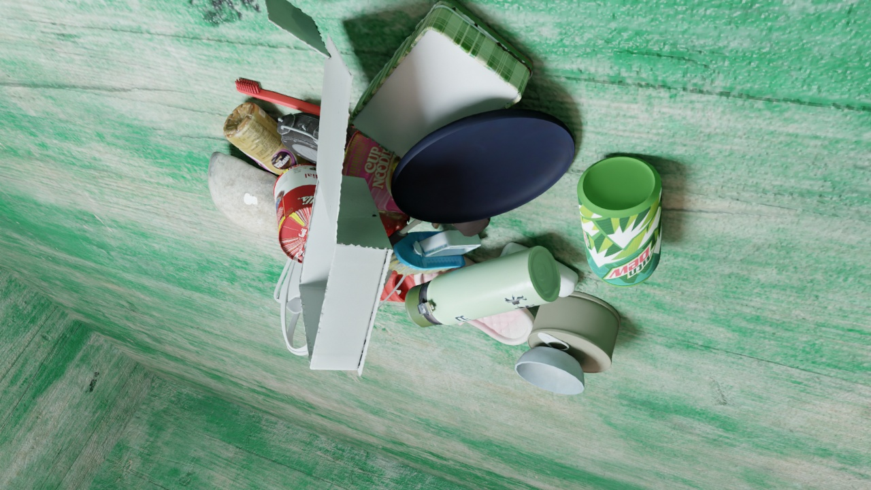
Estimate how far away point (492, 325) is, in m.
0.96
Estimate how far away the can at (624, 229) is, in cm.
68.2
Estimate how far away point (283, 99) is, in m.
0.77
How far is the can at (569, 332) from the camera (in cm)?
95.2
